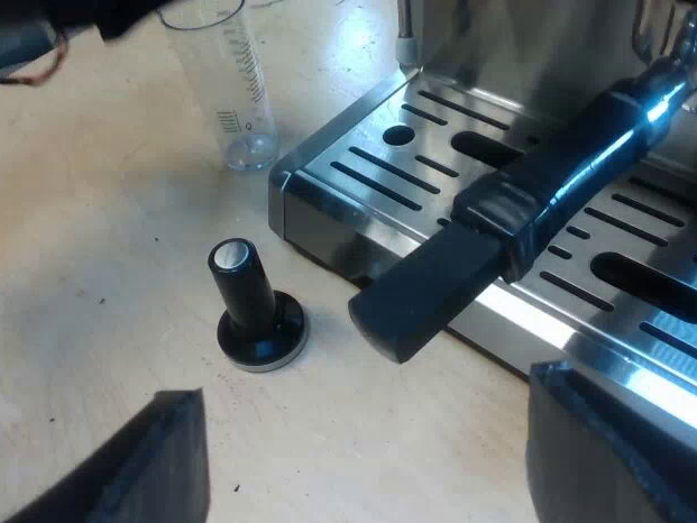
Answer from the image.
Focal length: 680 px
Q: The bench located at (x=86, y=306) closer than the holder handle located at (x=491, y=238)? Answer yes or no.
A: no
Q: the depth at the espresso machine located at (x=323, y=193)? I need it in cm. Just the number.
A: 38.0
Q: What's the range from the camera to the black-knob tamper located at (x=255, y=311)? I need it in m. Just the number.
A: 0.359
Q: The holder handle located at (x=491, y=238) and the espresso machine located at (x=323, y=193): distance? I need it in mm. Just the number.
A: 189
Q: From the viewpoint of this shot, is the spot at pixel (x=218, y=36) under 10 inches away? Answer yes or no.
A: no
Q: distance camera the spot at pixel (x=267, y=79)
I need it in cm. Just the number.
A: 56.5
